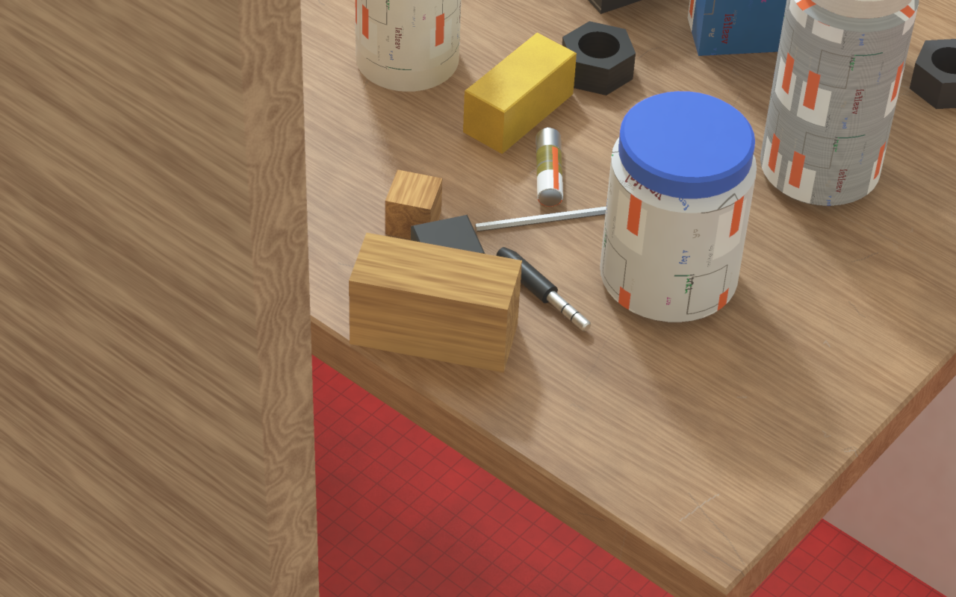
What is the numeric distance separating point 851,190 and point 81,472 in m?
0.642

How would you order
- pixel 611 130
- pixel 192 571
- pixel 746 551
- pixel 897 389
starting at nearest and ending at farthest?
pixel 192 571, pixel 746 551, pixel 897 389, pixel 611 130

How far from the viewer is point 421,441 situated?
227.5 cm

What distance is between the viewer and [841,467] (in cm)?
112.0

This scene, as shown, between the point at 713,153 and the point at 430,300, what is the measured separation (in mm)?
160

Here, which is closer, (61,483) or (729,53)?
(61,483)

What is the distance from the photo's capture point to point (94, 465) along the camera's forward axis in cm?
68.6

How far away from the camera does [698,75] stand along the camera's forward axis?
132.2 centimetres

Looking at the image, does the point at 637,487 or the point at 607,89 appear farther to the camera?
the point at 607,89

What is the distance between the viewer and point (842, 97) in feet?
3.882

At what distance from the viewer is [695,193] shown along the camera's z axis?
3.649ft

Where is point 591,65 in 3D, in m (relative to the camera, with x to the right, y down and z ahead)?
(0.066, -0.135, 1.294)

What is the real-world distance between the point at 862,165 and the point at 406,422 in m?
1.123

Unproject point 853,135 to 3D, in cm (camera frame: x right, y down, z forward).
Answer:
(20.2, -8.8, 120.4)

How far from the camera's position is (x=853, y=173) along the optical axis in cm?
122.6

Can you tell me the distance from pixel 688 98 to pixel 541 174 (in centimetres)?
12.3

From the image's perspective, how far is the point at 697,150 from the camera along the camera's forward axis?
1120mm
